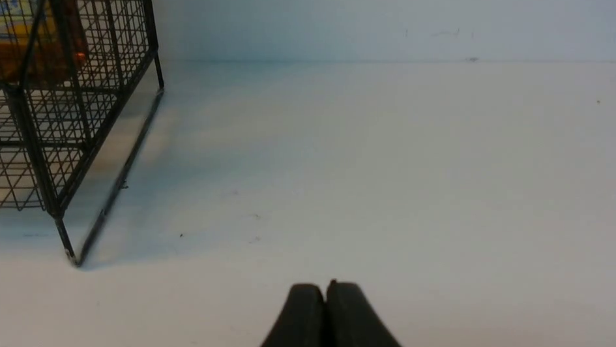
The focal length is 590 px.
Query: How far away from the viewer does the rack at (40, 144) sit?
Result: 0.307 metres
Query: How far away from the viewer does the point at (497, 197) sit?
Result: 0.406 metres
Query: How far away from the viewer does the point at (14, 248) sit?
Result: 0.365 metres
Query: How far away from the viewer does the point at (478, 94) sit?
Result: 0.532 metres
Query: How far away from the viewer does the point at (179, 19) sit?
Result: 0.567 metres
